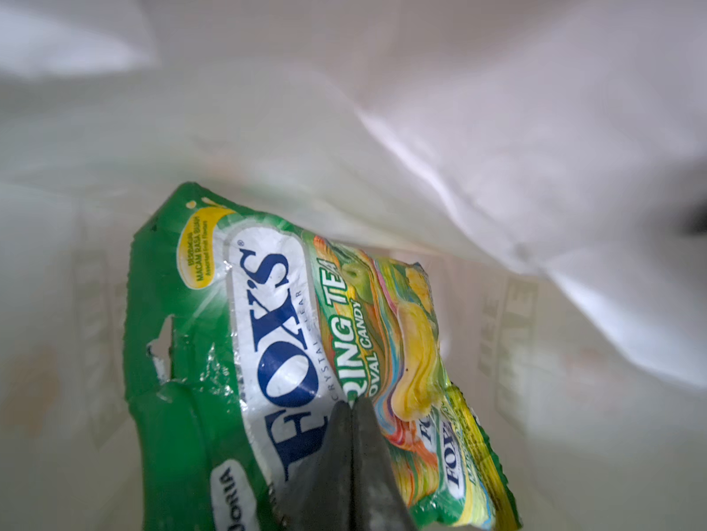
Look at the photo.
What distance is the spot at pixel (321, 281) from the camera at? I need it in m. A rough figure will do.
I'd estimate 0.11 meters.
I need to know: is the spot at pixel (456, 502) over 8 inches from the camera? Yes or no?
no
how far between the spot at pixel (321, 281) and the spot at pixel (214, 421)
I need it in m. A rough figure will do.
Close to 0.05 meters.
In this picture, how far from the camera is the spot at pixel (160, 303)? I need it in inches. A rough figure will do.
It's 3 inches away.
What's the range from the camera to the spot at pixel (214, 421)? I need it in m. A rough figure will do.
Depth: 0.08 meters.
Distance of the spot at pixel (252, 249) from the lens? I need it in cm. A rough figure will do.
Depth: 10 centimeters.
